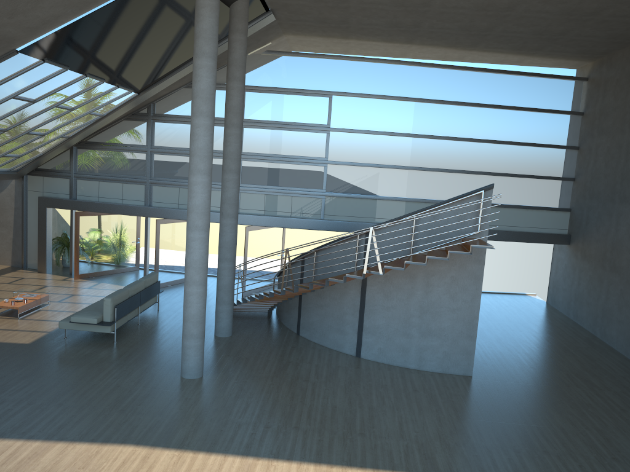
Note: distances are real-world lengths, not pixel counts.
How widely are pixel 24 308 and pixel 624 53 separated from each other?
15.3 meters

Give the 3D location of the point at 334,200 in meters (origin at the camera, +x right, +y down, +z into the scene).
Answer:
(0.54, -0.99, 15.20)

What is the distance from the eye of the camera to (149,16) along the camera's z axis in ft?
31.7

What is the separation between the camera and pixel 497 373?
416 inches

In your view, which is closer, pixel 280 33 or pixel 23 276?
pixel 280 33

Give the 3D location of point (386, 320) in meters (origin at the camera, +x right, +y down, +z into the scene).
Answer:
(1.38, 1.64, 10.56)

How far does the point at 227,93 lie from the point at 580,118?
1043cm

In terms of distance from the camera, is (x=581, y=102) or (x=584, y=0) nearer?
(x=584, y=0)

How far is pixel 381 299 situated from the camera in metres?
10.6

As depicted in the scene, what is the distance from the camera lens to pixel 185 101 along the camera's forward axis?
49.4 ft

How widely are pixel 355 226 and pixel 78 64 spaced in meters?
7.89

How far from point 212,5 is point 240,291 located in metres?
8.94

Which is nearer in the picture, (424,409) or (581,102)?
(424,409)

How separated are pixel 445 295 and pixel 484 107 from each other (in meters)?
7.27

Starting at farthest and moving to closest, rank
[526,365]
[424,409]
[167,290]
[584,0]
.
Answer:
[167,290] > [526,365] > [584,0] > [424,409]

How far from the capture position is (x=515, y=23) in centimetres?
1189

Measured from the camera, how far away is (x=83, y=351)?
1021 centimetres

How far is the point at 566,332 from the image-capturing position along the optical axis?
45.4 feet

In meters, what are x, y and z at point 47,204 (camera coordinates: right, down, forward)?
(-7.82, -0.91, 15.96)

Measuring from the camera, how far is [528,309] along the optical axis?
1599 cm

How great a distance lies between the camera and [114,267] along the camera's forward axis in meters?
16.8

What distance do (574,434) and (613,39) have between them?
30.4 feet

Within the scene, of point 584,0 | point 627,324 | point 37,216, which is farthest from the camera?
point 37,216
